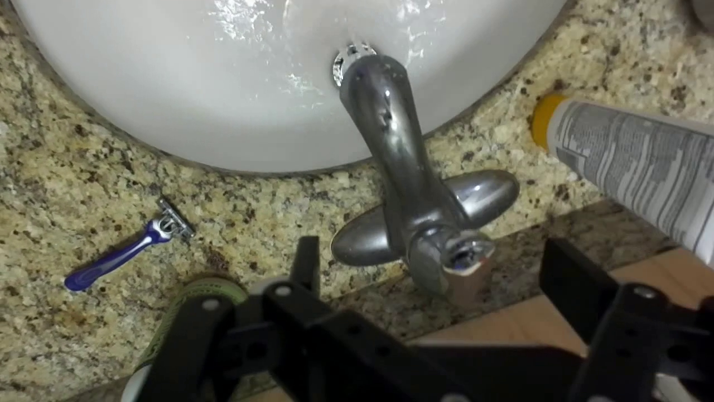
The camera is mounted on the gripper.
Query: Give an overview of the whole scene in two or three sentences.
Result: The view looks down on a white sink set in a speckled beige and brown stone counter, with a shiny metal faucet in the middle. A razor lies to the left, and a light-colored container with a yellow-orange cap lies to the right. Black gripper parts fill much of the bottom of the view.
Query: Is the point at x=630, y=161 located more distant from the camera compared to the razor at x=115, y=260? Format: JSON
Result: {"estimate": false}
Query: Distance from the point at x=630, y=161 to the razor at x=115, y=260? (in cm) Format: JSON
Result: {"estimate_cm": 34.6}
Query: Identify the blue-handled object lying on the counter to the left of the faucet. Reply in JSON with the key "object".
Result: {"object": "razor"}
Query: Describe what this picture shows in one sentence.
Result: A black gripper is positioned above a bathroom-style sink with a metal faucet, and a razor and a few containers are on the speckled stone counter around it.
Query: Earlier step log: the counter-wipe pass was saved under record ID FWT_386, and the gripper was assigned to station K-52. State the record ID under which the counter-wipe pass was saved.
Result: The counter-wipe pass was saved under record ID FWT_386.
